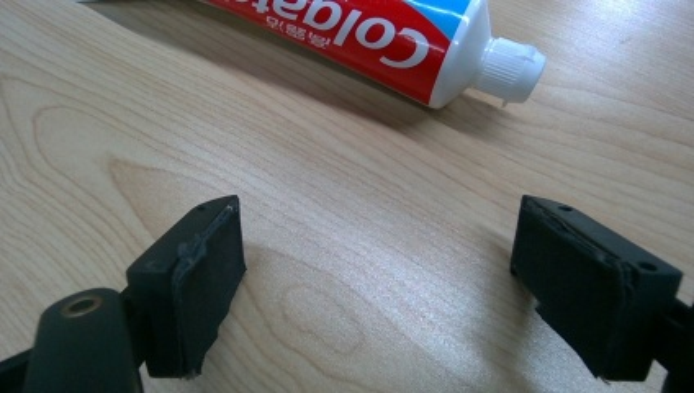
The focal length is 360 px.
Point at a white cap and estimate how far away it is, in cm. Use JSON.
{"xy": [511, 67], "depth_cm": 10.9}
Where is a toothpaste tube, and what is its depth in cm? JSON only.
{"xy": [419, 45], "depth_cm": 10.6}
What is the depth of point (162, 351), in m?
0.062
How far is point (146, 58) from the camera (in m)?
0.148
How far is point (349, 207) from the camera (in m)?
0.114
